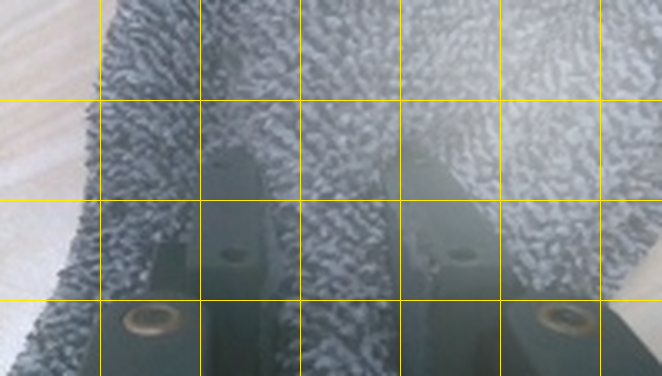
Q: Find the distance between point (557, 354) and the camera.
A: 6.8cm.
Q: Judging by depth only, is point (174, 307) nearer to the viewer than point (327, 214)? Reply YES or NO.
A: YES.
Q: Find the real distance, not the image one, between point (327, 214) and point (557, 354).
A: 3.7cm.
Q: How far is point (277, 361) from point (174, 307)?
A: 2.1cm.
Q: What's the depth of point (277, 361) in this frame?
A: 8.8cm.
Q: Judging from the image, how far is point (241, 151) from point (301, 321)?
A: 2.6cm.
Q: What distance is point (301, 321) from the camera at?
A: 9.1cm.
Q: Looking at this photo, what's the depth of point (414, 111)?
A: 10.4cm.
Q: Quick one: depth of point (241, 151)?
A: 10.1cm.
